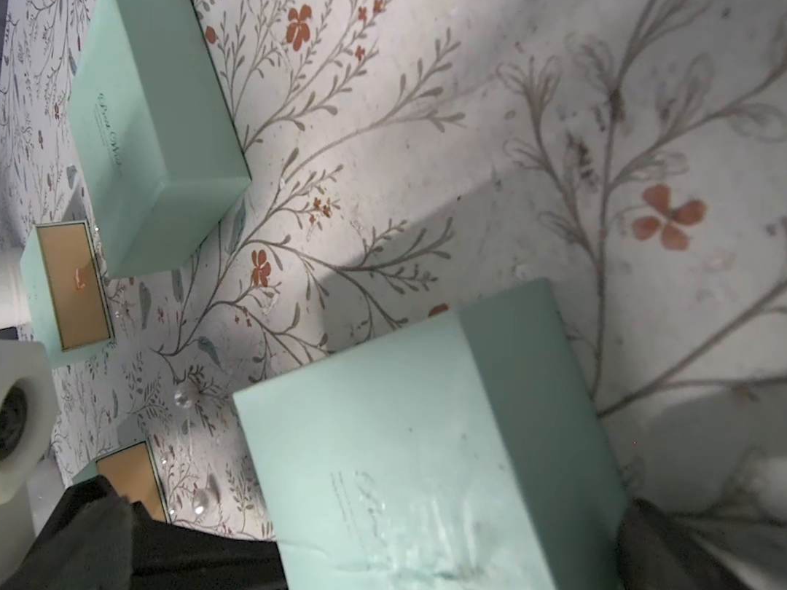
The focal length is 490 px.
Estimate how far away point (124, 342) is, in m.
0.358
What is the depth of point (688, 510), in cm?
9.9
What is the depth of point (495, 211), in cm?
12.3
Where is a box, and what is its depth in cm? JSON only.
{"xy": [444, 492], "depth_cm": 9.5}
